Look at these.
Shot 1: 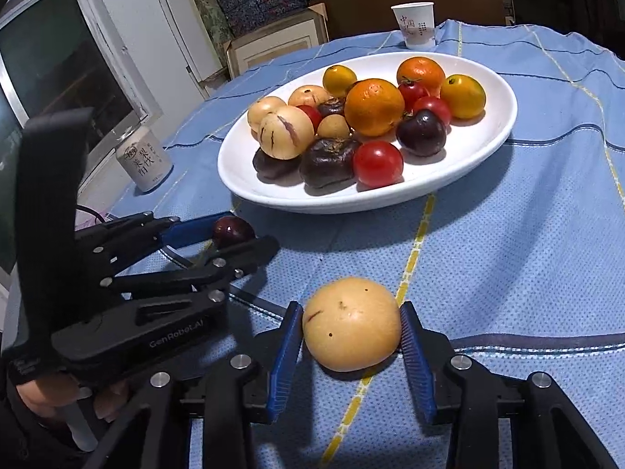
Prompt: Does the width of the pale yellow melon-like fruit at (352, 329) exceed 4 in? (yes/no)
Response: no

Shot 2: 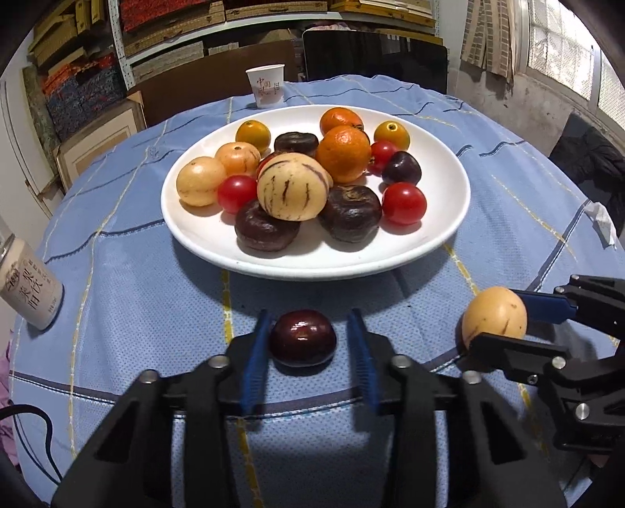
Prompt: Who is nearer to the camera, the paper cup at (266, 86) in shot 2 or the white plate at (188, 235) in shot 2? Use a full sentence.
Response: Between the paper cup at (266, 86) in shot 2 and the white plate at (188, 235) in shot 2, the one closer to the camera is the white plate.

